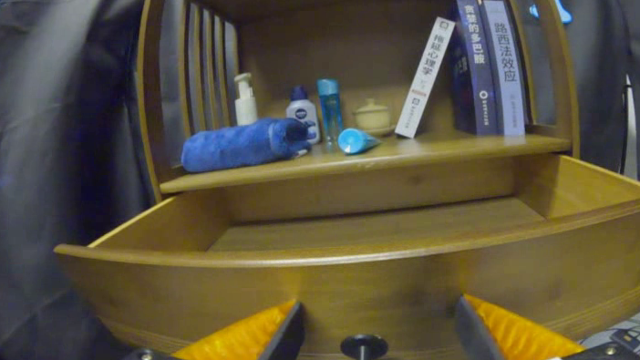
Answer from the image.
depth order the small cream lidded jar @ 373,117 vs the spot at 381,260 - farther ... the small cream lidded jar @ 373,117
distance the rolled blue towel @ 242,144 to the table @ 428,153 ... 9.2 inches
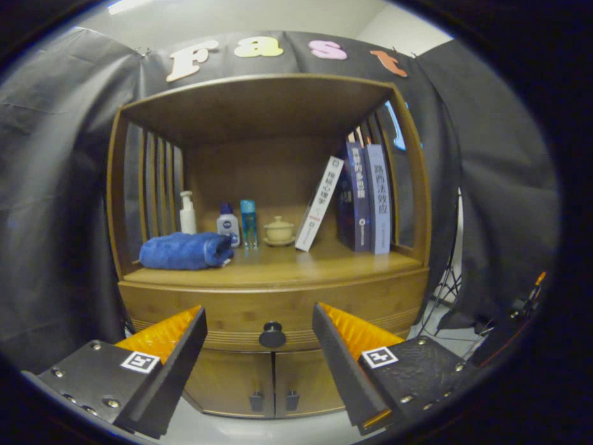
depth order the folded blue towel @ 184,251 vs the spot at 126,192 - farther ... the spot at 126,192
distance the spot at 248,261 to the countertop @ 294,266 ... 3.9 inches
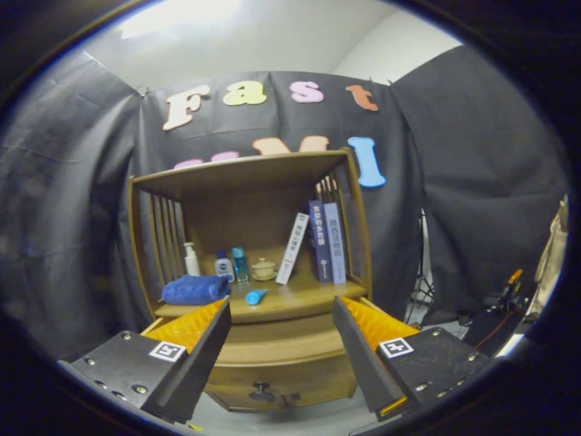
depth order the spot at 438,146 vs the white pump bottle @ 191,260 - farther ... the spot at 438,146
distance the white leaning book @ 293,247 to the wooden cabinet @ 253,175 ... 10.6 inches
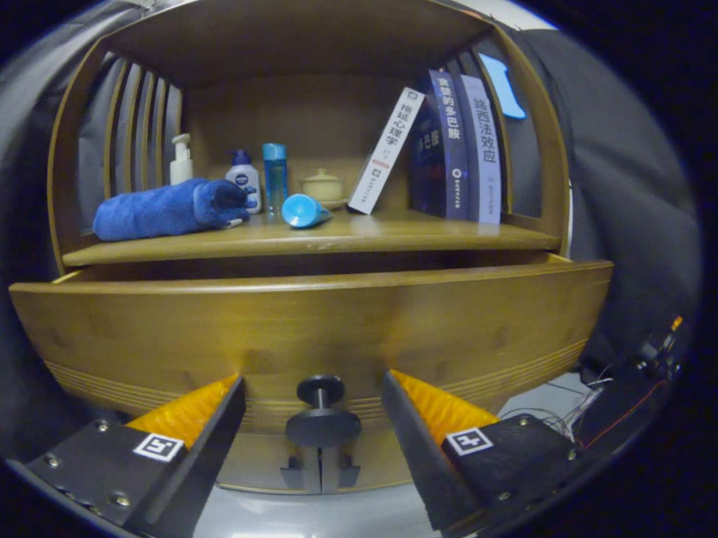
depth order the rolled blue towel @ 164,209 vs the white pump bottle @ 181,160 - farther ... the white pump bottle
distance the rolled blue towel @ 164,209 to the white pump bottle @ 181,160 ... 9.1 inches
